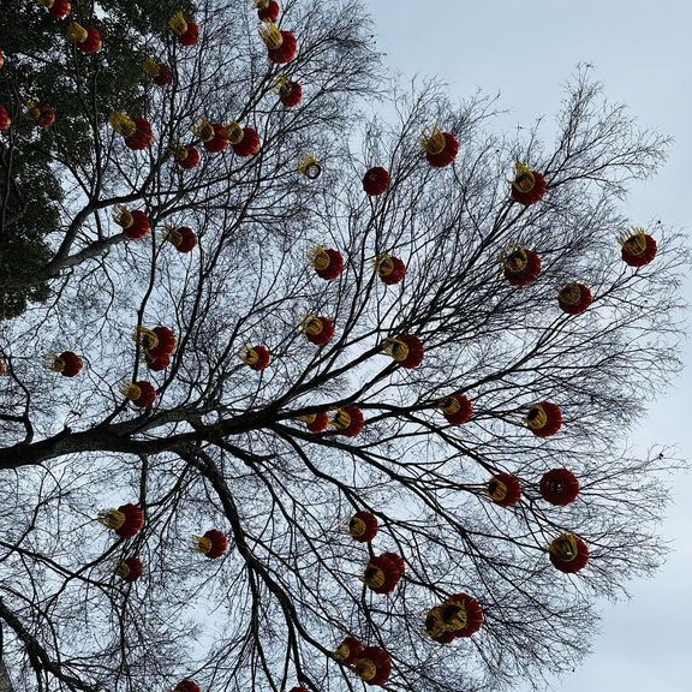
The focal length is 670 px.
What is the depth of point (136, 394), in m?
5.898
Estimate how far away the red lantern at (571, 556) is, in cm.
502.7
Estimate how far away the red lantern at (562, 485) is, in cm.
487.9
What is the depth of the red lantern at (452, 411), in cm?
527.0
